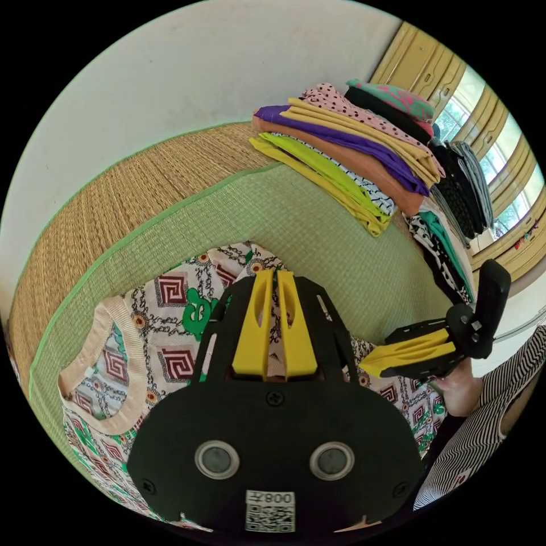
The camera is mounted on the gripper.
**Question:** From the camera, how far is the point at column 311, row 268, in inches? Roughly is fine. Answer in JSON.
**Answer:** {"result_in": 9}

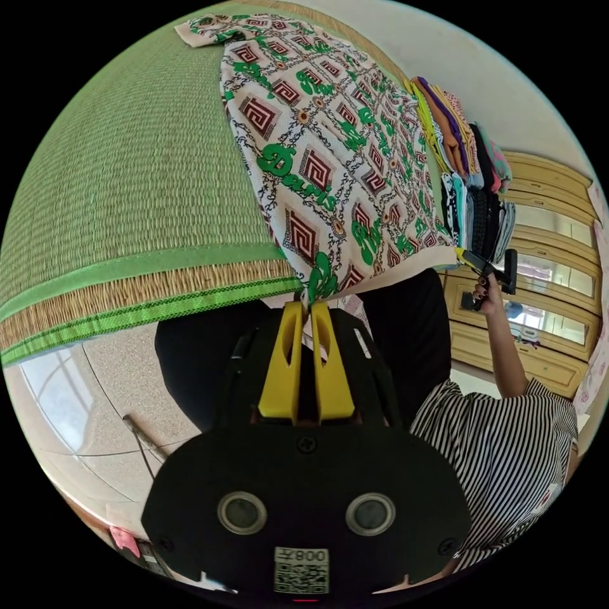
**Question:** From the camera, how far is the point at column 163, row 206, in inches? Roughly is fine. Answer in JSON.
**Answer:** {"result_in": 3}

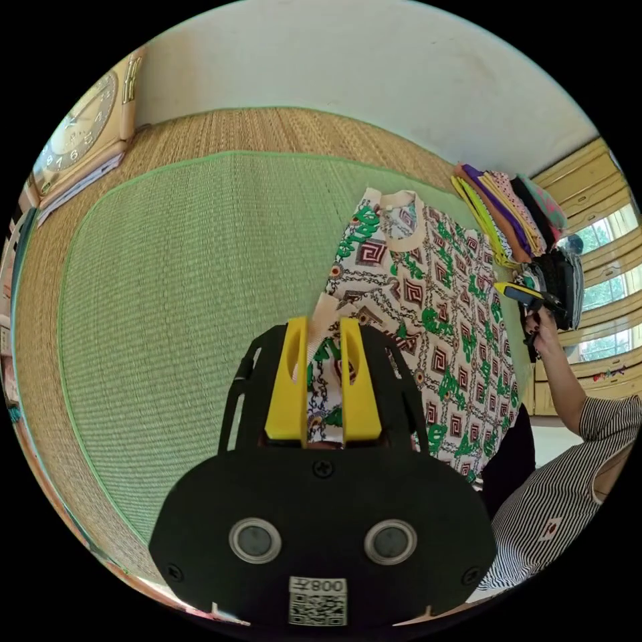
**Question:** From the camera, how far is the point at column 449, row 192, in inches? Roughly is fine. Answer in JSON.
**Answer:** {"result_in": 17}

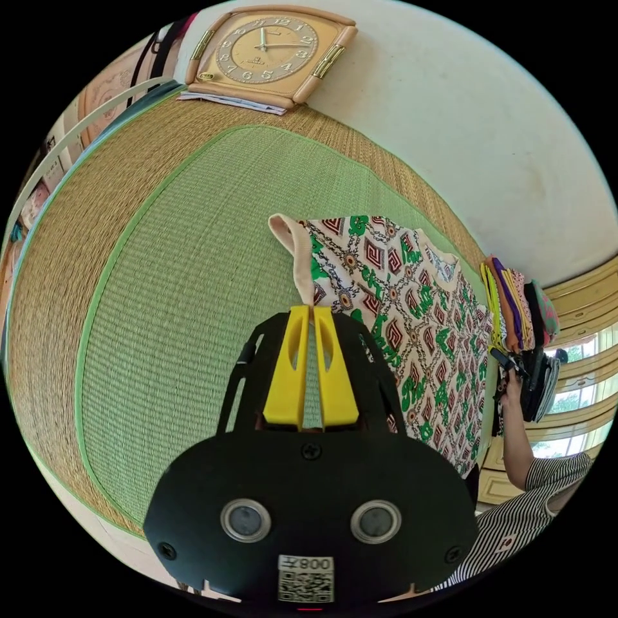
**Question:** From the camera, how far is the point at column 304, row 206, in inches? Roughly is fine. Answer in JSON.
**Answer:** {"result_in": 10}

